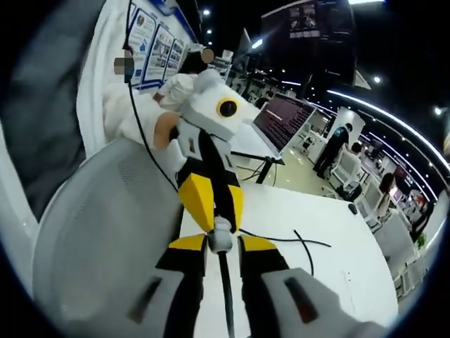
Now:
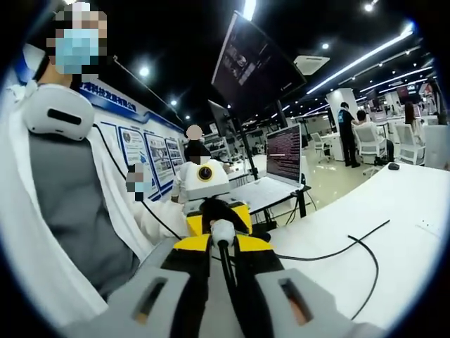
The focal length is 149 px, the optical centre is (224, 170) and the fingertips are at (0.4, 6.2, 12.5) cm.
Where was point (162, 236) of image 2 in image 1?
[119, 134]
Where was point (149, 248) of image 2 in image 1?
[102, 143]
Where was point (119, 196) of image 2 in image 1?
[102, 63]
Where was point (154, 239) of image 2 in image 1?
[109, 133]
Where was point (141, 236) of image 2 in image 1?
[101, 124]
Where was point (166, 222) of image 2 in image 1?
[142, 121]
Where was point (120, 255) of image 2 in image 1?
[66, 140]
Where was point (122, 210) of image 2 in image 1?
[95, 83]
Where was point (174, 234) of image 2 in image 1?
[143, 141]
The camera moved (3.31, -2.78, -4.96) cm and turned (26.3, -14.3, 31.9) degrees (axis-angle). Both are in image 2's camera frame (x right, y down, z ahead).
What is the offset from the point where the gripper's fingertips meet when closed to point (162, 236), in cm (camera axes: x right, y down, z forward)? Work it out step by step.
In image 1: (119, 134)
Lens distortion: too large to triangulate
Depth ≈ 29.7 cm
Right of the camera ≈ -14.3 cm
Down from the camera ≈ 15.3 cm
From the fingertips = (right, down, depth) − fingertips = (-14.3, 15.3, 29.7) − (0.4, 6.2, 12.5) = (-14.7, 9.1, 17.2) cm
Between the fingers? no
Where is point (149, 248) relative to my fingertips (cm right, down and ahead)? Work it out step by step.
In image 1: (102, 143)
Lens distortion: too large to triangulate
Depth ≈ 24.7 cm
Right of the camera ≈ -15.6 cm
Down from the camera ≈ 16.2 cm
From the fingertips = (right, down, depth) − fingertips = (-15.6, 16.2, 24.7) − (0.4, 6.2, 12.5) = (-16.0, 10.0, 12.2) cm
Between the fingers? no
